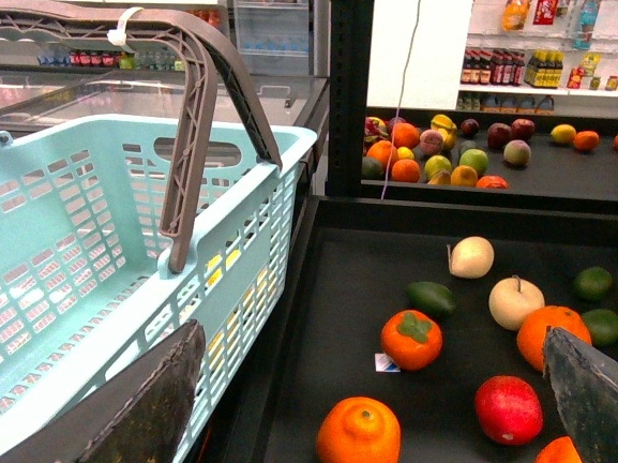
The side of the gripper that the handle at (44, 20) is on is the left.
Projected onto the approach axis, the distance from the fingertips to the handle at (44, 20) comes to 19.5 centimeters.
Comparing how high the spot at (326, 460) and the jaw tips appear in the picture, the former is lower.
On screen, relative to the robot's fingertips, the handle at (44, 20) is higher.
